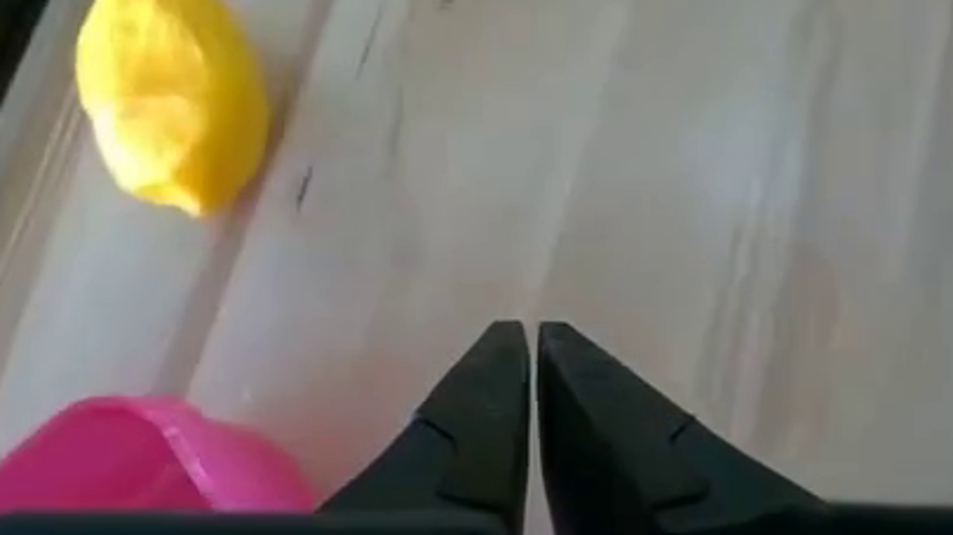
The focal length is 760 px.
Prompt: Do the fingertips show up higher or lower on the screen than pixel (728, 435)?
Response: The fingertips are higher in the image.

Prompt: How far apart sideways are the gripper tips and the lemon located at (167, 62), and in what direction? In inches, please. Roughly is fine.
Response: That's 3 inches to the left.

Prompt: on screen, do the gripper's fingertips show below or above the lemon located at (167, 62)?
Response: The gripper's fingertips appear below the lemon located at (167, 62) in the image.

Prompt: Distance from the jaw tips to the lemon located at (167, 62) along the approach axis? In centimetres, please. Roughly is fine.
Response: 10 centimetres ahead.

